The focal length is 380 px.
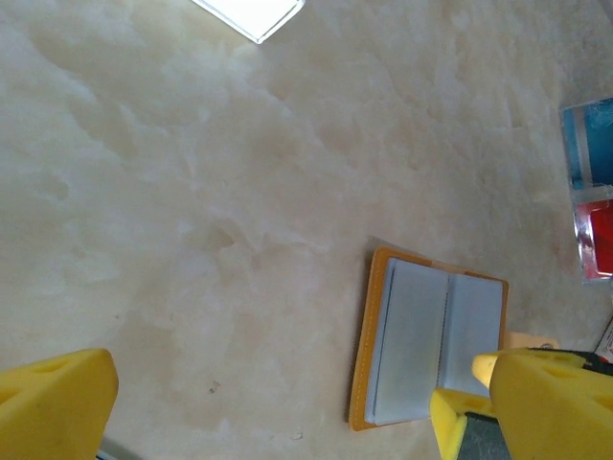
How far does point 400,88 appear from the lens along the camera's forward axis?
247 millimetres

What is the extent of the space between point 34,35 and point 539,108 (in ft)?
1.340

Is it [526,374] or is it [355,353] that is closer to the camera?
[526,374]

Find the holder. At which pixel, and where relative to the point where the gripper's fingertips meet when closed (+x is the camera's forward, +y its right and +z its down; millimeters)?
[431,350], offset (149, 84, 41)

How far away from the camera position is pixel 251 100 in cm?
18.3

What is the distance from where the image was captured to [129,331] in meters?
0.148

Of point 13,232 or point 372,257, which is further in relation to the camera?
point 372,257

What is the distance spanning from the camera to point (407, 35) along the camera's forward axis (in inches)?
9.93

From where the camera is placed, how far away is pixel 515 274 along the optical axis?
1.084 ft

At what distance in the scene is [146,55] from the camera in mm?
155

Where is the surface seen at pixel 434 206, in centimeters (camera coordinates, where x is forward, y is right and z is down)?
(26.5, 9.4, -1.9)

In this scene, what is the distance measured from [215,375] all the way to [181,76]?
5.23 inches

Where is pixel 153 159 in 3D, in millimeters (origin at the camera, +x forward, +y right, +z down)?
(155, -61, -30)

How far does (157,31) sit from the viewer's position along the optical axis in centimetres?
15.8

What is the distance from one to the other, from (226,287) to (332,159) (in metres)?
0.093

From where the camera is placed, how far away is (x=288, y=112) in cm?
19.5

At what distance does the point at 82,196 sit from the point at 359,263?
0.145 metres

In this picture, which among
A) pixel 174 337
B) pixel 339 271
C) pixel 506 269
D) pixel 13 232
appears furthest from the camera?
pixel 506 269
